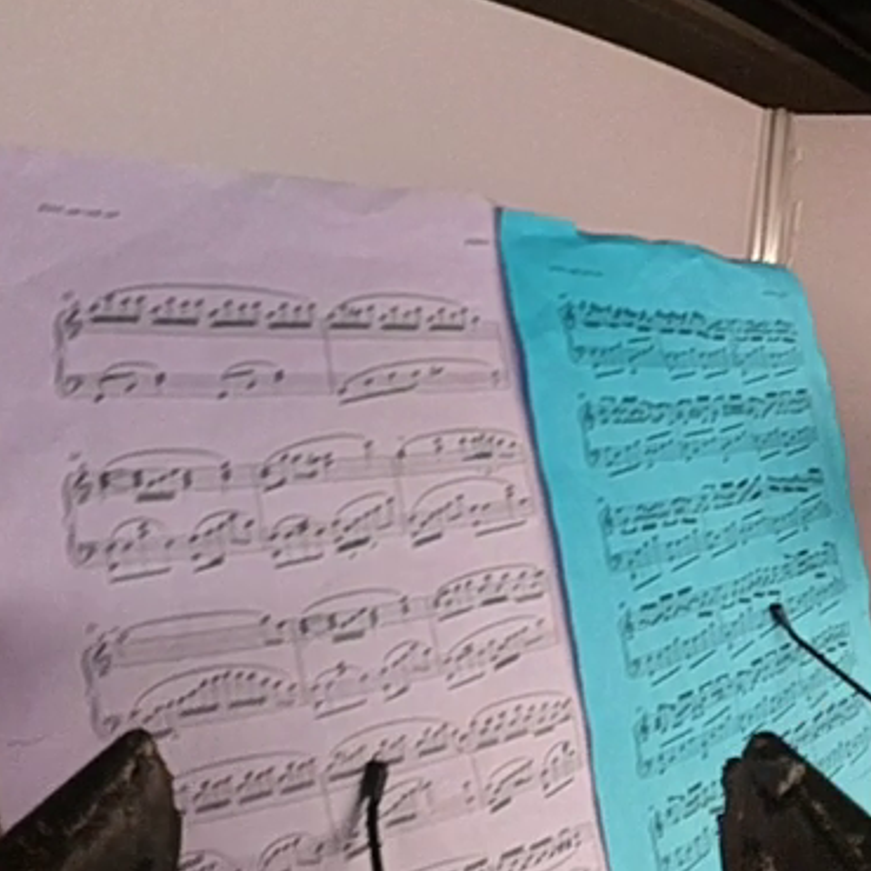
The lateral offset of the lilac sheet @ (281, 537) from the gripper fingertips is two inches to the left.
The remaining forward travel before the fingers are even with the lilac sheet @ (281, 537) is five inches.
